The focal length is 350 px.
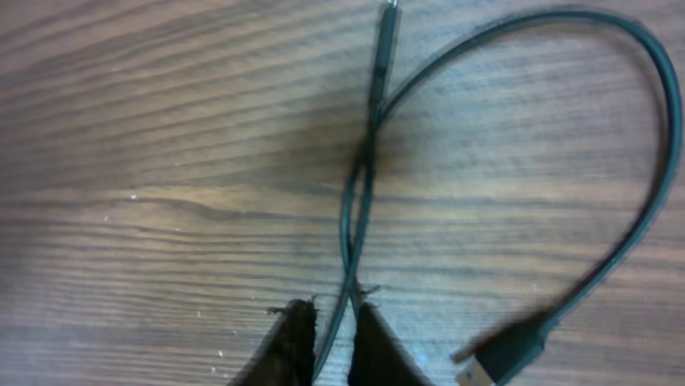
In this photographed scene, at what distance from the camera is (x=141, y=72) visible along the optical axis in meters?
0.154

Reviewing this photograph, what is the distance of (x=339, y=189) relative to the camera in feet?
0.494

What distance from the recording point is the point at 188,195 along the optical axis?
160mm

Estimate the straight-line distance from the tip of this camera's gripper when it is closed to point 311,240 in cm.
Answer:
6.4

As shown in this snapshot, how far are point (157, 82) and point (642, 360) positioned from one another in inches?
9.49

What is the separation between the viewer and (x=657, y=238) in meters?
0.137

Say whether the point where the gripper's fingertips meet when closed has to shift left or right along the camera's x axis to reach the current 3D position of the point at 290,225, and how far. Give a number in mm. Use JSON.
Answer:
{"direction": "left", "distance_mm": 22}

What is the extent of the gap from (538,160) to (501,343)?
0.081 meters

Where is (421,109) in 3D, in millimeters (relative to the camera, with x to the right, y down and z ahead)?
(33, -33, 141)

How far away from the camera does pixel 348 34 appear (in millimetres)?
140

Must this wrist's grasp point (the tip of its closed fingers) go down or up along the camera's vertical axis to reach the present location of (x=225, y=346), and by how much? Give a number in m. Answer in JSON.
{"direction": "down", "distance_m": 0.042}

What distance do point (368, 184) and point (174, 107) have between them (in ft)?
0.305

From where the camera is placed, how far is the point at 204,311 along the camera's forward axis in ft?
0.555

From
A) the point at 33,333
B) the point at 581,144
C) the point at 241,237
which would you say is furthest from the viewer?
the point at 33,333

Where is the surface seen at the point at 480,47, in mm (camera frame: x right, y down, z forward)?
(55, -56, 134)

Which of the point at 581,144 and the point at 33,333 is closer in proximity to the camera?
the point at 581,144

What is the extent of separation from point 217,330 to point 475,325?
4.79 inches

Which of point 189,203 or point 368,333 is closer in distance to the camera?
point 368,333

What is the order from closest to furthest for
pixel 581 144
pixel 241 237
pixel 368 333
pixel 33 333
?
pixel 368 333, pixel 581 144, pixel 241 237, pixel 33 333

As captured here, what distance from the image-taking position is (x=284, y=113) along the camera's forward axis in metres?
0.149

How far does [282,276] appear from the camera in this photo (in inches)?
6.33

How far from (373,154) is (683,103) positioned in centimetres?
11.7

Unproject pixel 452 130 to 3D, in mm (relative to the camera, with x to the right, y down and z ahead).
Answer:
(46, -25, 141)

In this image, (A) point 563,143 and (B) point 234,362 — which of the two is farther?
(B) point 234,362

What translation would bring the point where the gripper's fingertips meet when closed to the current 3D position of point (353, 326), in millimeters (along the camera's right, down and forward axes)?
(7, 27, 65)

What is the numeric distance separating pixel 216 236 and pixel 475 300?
120 mm

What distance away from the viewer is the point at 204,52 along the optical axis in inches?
5.86
